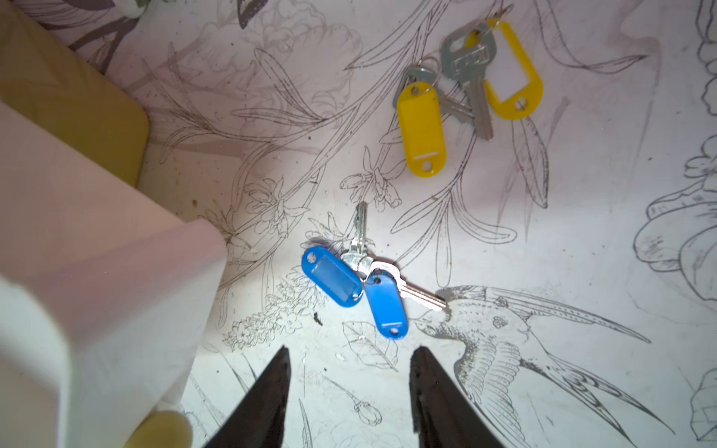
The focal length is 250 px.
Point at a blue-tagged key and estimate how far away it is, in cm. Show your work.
Pixel: (351, 285)
Opposite edges: (305, 251), (360, 299)
Size in the image = sqrt((360 - 305)^2 + (299 - 251)^2) = 73 px
Physical size: about 4.9 cm
Distance = focal length * physical size / size in the image = 250 * 4.9 / 73 = 16.8 cm
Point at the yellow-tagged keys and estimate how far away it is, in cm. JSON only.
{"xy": [421, 123], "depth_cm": 14.1}
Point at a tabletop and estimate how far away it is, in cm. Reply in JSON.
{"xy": [582, 240], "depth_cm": 13.5}
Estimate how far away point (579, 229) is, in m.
0.134
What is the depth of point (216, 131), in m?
0.185
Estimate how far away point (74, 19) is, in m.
0.201
